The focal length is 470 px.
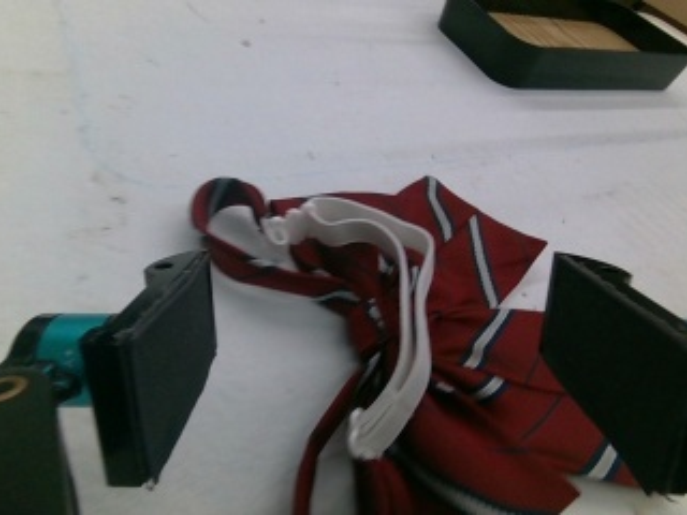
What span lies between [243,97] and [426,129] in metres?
0.10

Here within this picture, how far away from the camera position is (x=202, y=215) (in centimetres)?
16.4

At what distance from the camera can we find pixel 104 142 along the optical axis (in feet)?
0.62

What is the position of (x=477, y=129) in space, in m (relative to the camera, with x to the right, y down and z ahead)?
(0.078, -0.074, 0.272)

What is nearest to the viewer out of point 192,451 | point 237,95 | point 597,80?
point 192,451

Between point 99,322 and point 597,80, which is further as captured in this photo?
point 597,80

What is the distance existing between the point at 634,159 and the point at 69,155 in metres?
0.32

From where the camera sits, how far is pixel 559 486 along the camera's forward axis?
125 millimetres

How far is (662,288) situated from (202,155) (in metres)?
0.22

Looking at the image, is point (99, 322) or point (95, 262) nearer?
point (99, 322)

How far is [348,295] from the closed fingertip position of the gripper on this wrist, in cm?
4.4

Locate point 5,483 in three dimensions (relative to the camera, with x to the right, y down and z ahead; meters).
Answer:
(-0.032, 0.022, 0.044)

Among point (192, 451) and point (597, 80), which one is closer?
point (192, 451)

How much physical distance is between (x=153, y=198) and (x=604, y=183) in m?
0.24

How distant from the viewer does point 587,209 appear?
246 millimetres

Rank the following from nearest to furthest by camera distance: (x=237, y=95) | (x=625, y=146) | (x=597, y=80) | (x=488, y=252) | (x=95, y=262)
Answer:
1. (x=95, y=262)
2. (x=488, y=252)
3. (x=237, y=95)
4. (x=625, y=146)
5. (x=597, y=80)

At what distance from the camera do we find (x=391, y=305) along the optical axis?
14.8cm

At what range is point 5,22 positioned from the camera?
0.23m

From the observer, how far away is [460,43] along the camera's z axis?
1.116 feet

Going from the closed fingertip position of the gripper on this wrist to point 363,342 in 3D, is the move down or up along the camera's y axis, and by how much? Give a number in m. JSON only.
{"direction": "down", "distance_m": 0.019}

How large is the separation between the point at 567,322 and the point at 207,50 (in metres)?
0.24

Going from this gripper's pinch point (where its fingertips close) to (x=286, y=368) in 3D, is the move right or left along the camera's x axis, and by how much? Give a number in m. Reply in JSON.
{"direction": "left", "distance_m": 0.025}

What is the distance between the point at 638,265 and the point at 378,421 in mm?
175

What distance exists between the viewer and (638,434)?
0.07 metres

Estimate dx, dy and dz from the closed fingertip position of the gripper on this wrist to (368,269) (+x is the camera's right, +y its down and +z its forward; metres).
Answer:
(0.001, -0.004, 0.045)

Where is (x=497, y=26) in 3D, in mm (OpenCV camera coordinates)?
(101, -153, 309)

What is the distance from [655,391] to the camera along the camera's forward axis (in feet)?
0.23
